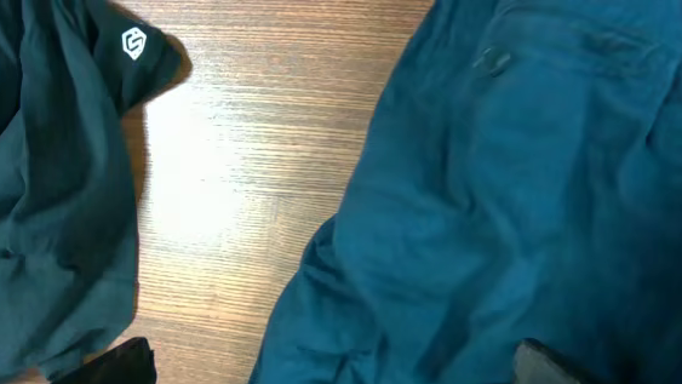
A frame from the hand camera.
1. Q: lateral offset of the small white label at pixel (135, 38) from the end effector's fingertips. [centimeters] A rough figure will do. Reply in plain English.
The left/right displacement of the small white label at pixel (135, 38) relative to the tool tip is 13 centimeters left.
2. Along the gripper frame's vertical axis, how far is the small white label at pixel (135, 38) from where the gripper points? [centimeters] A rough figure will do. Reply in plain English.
In gripper coordinates, the vertical correction needed to align with the small white label at pixel (135, 38) is 7 centimeters up.
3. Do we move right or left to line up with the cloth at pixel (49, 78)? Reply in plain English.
Compared with the jaws, the cloth at pixel (49, 78) is off to the left.
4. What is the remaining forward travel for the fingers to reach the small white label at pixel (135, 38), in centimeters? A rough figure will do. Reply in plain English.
In the pointing direction, the distance still to close between the jaws and the small white label at pixel (135, 38) is 21 centimeters.
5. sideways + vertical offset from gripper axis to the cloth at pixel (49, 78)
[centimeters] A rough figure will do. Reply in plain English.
To center the cloth at pixel (49, 78) on the tool axis, the gripper moves 18 centimeters left and 4 centimeters up.
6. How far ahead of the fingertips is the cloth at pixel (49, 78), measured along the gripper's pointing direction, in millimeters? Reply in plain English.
The axial distance from the jaws to the cloth at pixel (49, 78) is 185 millimeters.
